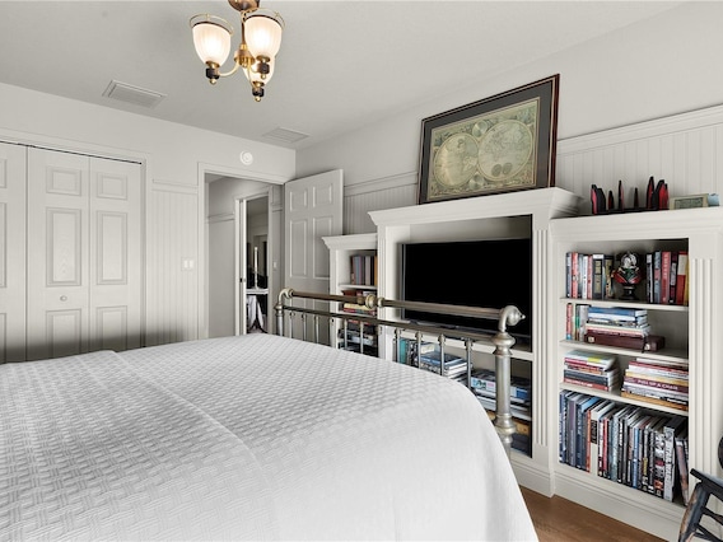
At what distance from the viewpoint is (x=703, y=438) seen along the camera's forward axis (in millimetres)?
1777

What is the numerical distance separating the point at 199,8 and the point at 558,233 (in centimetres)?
217

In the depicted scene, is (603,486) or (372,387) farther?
(603,486)

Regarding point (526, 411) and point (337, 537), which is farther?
point (526, 411)

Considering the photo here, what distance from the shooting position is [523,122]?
266cm

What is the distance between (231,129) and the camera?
3922 mm

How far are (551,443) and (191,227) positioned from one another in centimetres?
334

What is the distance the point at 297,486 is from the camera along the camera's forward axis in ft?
2.76

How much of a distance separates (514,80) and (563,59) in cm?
31

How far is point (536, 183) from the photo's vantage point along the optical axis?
2.55 m

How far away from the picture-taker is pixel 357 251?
377 cm

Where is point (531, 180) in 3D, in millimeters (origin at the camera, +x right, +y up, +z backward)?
(1053, 564, -2579)

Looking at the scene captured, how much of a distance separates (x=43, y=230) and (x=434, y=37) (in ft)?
10.2

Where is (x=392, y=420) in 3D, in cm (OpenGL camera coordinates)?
(8, -39, -109)

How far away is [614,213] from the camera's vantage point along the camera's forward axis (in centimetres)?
211

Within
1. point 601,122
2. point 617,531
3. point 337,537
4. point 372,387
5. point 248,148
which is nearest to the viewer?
point 337,537

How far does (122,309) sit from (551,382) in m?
3.30

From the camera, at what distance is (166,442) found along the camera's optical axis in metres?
0.92

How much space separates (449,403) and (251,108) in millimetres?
3031

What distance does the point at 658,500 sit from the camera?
1914 mm

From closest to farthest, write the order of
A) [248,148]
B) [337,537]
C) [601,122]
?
[337,537]
[601,122]
[248,148]

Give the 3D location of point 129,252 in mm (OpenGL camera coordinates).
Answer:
(-1973, 157, -3559)

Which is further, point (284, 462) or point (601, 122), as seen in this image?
point (601, 122)
